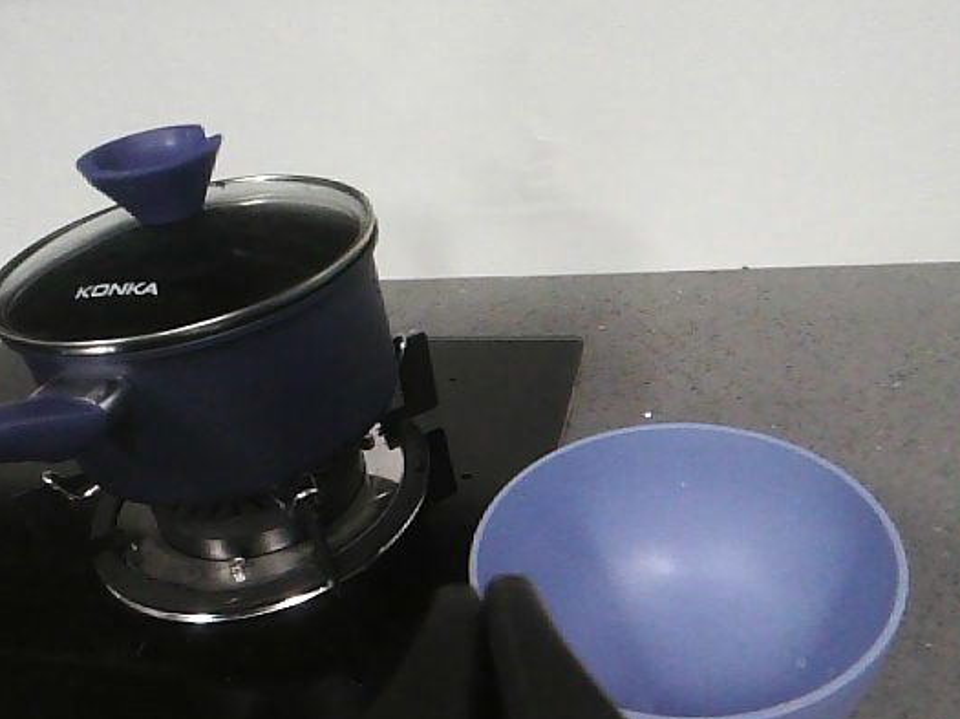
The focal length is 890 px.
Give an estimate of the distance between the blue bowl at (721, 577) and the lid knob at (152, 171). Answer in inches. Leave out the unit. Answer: 11.6
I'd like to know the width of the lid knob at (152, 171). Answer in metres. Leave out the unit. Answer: 0.049
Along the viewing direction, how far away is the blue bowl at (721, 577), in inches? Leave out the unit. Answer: 14.7
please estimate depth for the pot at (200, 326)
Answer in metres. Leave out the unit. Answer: 0.343
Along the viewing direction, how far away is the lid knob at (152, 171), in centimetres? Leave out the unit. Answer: 38.2
